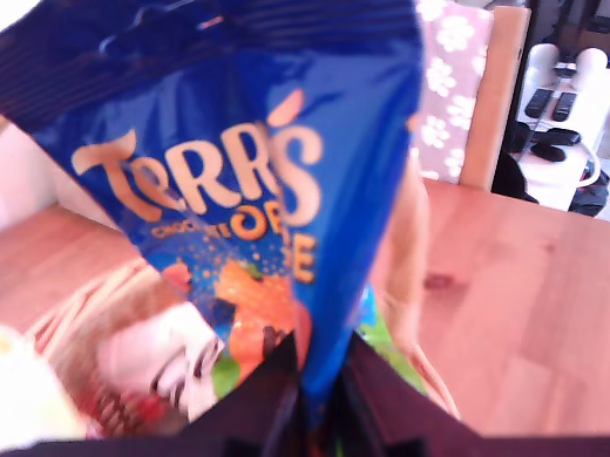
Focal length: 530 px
### I want the one farther from the camera, point (570, 186) or point (134, 386).
point (570, 186)

### Report the point-to-point distance between point (436, 372) and point (127, 244). Answer in centimeters.
29.7

### Which object has the greater depth, point (436, 372) or point (52, 186)?
point (52, 186)

### So which is further, point (489, 162) or point (554, 414)?
point (489, 162)

